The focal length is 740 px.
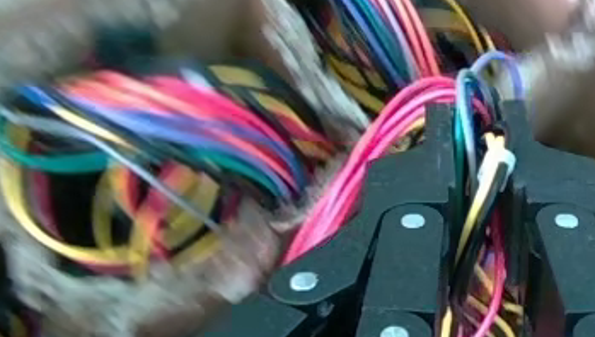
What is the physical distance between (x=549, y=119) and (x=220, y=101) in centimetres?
11.8

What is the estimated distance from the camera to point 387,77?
228 millimetres

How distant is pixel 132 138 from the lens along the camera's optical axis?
179 millimetres

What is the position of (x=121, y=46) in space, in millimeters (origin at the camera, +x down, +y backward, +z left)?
(-34, -218, 48)

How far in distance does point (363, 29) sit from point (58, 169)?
0.10m

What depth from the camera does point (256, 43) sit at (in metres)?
0.23

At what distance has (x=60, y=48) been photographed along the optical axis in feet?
0.69

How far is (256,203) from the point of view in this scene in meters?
0.19

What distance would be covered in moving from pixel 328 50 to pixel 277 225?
0.244 feet

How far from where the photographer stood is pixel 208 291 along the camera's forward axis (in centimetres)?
18.4

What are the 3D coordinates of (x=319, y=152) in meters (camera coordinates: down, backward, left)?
(-0.005, -0.210, -0.007)

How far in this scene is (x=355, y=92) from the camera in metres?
0.23

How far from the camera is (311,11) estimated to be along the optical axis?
243 mm

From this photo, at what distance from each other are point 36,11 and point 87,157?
45mm

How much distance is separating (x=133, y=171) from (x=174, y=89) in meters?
0.02

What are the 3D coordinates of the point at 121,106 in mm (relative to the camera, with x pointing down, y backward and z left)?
(-15, -181, 39)

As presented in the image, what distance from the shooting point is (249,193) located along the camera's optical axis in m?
0.19
